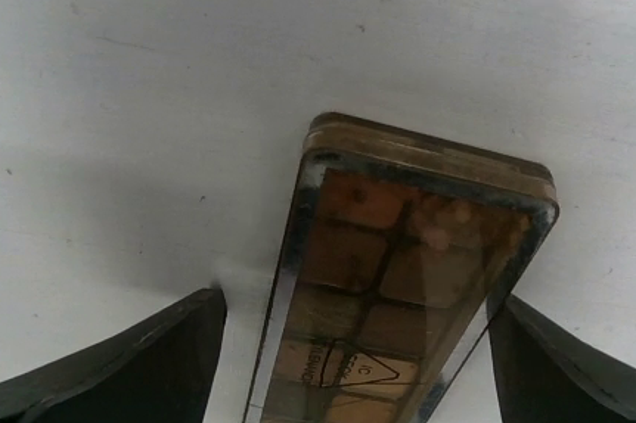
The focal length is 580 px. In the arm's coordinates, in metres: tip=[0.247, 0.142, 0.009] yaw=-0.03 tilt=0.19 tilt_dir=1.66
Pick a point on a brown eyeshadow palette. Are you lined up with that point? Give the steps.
Brown eyeshadow palette: at (394, 298)
Spot straight below the gripper: (355, 304)
Gap right in the picture ≈ 0.010 m
Gap up in the picture ≈ 0.012 m
Picture right, in the arm's axes = (cos(yaw), sin(yaw)) = (cos(-0.03), sin(-0.03)) = (1.000, -0.030)
Picture up, in the arm's axes = (-sin(yaw), cos(yaw)) = (0.030, 1.000)
Move = gap right * picture right + gap up * picture up = 0.010 * (1.000, -0.030) + 0.012 * (0.030, 1.000) = (0.010, 0.012) m
New position = tip + move = (0.247, 0.142) + (0.010, 0.012) = (0.257, 0.154) m
Length of the move = sqrt(0.010^2 + 0.012^2) = 0.016 m
Lined up (within 0.02 m)? 0.016 < 0.02, so yes
